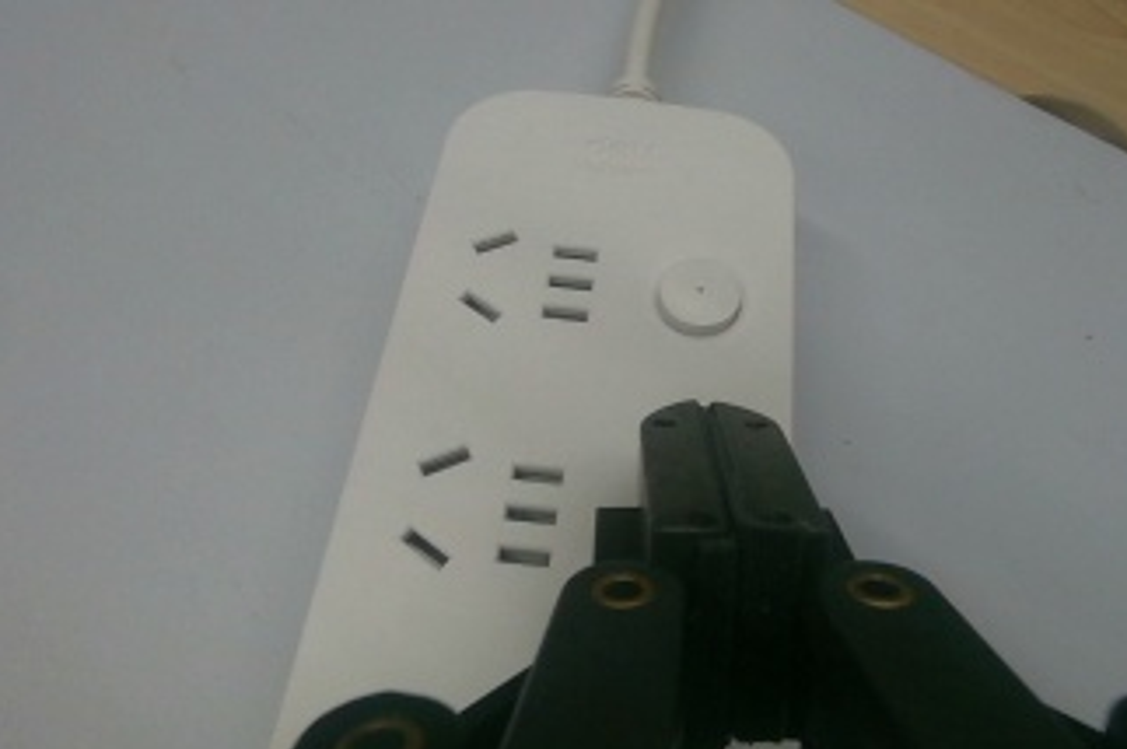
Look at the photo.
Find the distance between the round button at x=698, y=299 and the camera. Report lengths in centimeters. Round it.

13 cm from the camera.

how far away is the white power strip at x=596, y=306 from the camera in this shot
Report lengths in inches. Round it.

It's roughly 5 in from the lens.

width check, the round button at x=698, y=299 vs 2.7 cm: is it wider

No

